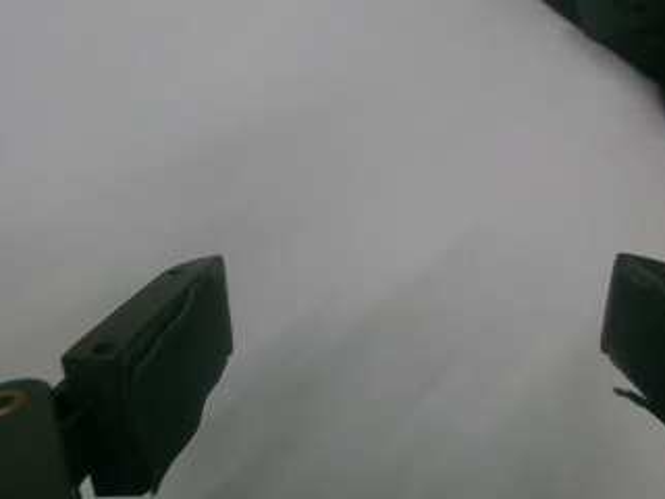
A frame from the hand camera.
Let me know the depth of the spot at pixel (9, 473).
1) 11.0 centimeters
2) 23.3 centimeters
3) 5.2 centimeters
3
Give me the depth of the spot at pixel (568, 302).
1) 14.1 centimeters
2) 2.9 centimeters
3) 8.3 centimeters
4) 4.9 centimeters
1
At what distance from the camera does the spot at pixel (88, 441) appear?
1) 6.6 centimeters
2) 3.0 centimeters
1
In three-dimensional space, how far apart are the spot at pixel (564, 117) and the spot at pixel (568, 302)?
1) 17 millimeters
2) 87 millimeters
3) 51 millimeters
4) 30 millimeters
2
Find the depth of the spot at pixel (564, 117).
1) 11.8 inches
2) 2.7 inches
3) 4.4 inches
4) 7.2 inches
4
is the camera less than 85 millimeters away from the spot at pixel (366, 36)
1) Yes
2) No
2
